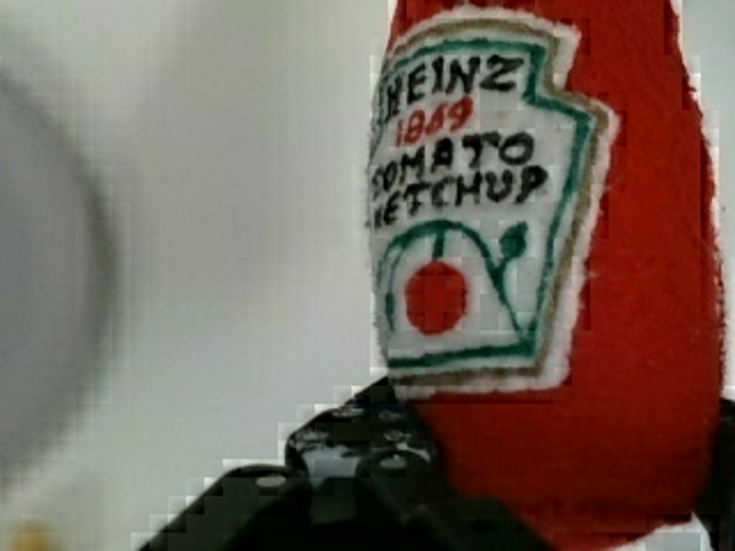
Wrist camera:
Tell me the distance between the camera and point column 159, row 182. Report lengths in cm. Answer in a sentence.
As far as I can tell, point column 159, row 182 is 28.9 centimeters from the camera.

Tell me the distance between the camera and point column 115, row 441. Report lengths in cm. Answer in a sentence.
As far as I can tell, point column 115, row 441 is 28.5 centimeters from the camera.

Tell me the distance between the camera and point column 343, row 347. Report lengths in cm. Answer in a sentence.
As far as I can tell, point column 343, row 347 is 27.2 centimeters from the camera.

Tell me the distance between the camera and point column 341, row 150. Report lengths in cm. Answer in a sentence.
As far as I can tell, point column 341, row 150 is 28.0 centimeters from the camera.

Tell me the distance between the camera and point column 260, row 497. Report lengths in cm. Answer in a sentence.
As far as I can tell, point column 260, row 497 is 10.0 centimeters from the camera.

